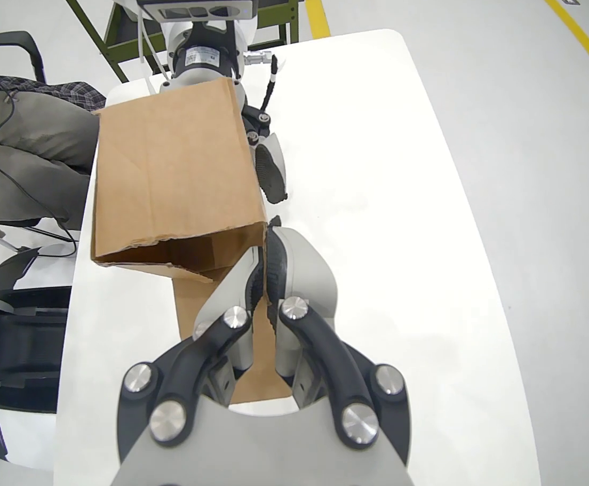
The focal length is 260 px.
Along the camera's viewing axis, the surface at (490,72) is 49.8 inches out.
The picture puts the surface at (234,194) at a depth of 4.6 inches.
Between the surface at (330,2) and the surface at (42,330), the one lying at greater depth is the surface at (330,2).
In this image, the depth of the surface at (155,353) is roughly 13.0 inches.
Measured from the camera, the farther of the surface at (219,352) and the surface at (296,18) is the surface at (296,18).
